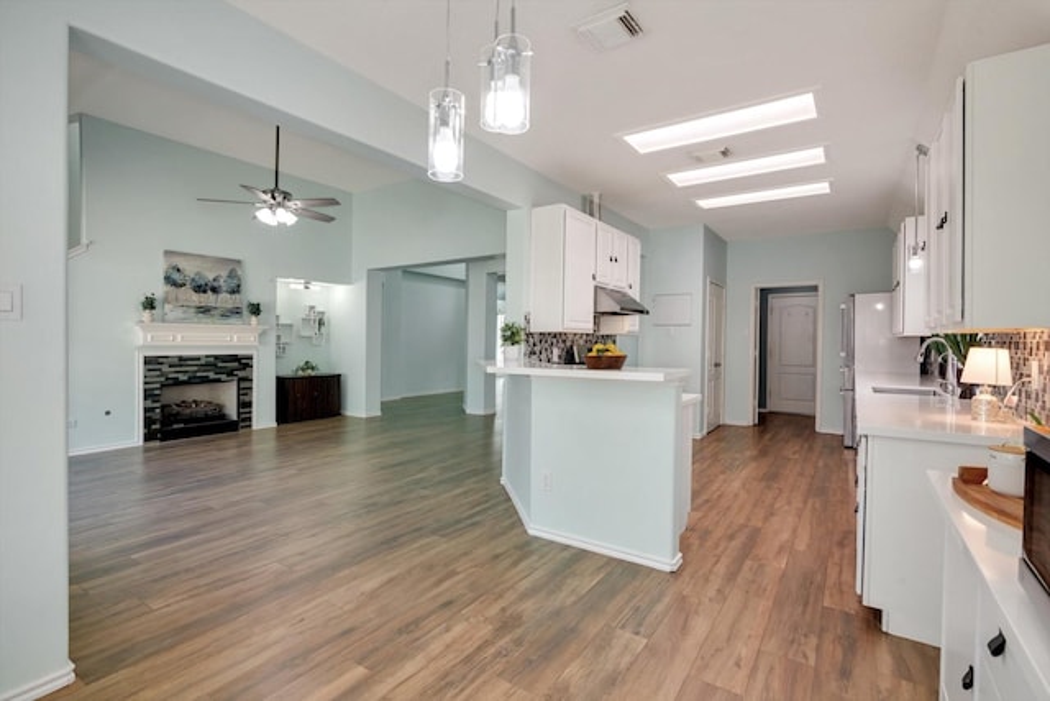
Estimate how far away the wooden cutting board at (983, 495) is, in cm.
142.2
